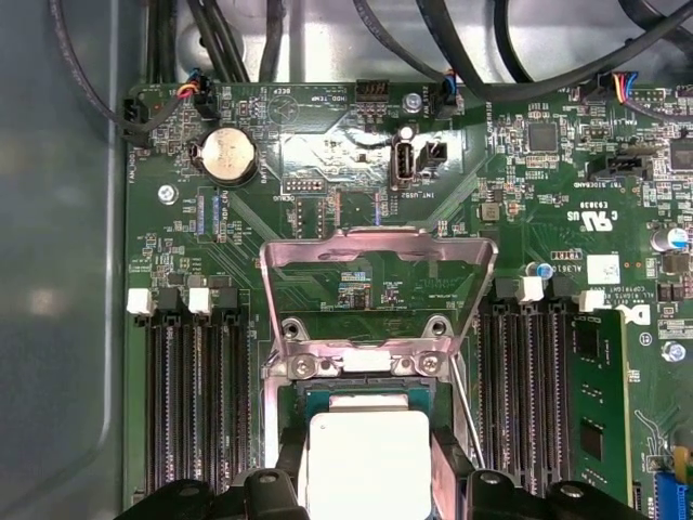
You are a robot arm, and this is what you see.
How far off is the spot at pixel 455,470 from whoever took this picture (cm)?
Roughly 12.1 cm.

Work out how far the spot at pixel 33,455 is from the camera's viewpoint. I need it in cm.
Maybe 11.4 cm.

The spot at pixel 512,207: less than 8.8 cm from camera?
no

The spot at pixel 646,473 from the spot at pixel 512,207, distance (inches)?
They're about 4.5 in apart.

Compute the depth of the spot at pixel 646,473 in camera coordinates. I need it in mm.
Maybe 164 mm.

